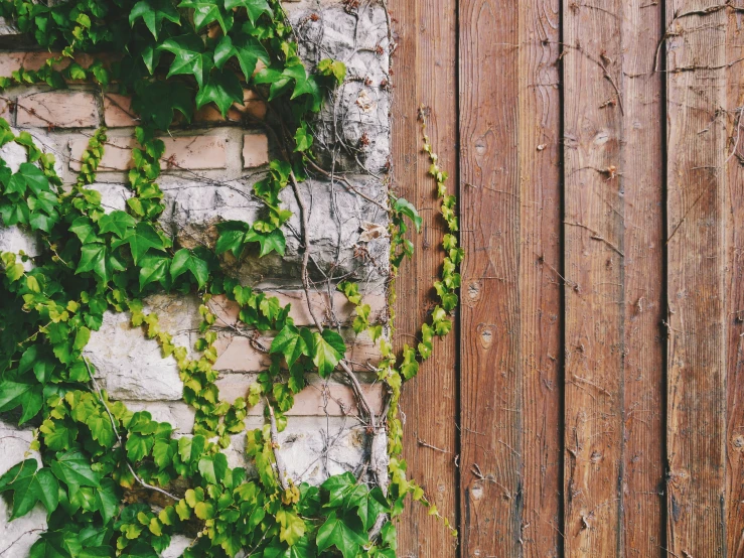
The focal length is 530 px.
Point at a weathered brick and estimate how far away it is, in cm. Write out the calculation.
Location: (302, 308)
Opposite edges: (211, 308), (387, 302)
Apparent span = √((387 - 211)² + (308 - 302)²) = 176 px
Physical span ≈ 23.5 cm
Depth = focal length × physical span / apparent span = 530 × 23.5 / 176 = 70.8 cm
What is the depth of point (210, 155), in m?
0.704
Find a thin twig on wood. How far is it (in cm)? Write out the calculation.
Location: (595, 236)
Opposite edges: (564, 221), (624, 254)
Apparent span = √((624 - 564)² + (254 - 221)²) = 68 px
Physical span ≈ 10.0 cm
Depth = focal length × physical span / apparent span = 530 × 10.0 / 68 = 77.9 cm
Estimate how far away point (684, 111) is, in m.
0.759
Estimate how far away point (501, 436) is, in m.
0.772
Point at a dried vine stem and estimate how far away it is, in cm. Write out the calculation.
Location: (344, 364)
Opposite edges: (290, 173), (387, 494)
Apparent span = √((387 - 290)² + (494 - 173)²) = 335 px
Physical span ≈ 44.5 cm
Depth = focal length × physical span / apparent span = 530 × 44.5 / 335 = 70.4 cm
